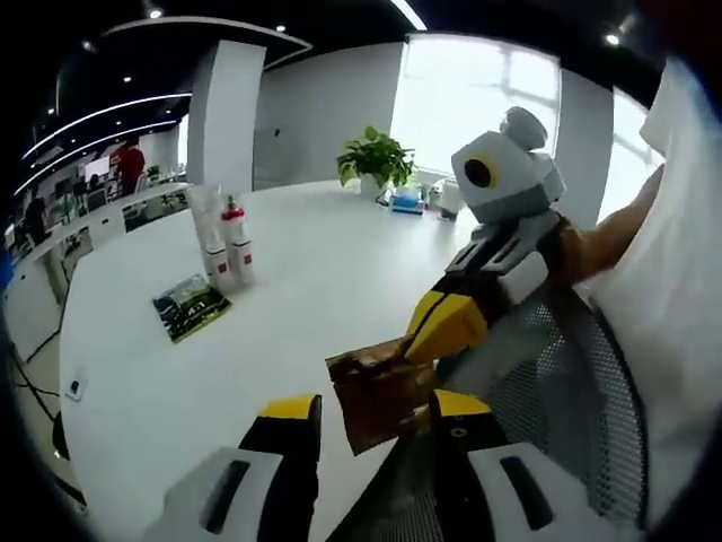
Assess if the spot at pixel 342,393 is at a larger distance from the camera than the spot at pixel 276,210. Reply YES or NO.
NO.

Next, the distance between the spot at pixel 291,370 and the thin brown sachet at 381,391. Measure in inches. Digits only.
6.3

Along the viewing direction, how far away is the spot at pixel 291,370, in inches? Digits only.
9.6

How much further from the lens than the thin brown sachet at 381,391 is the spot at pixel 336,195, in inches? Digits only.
38.9

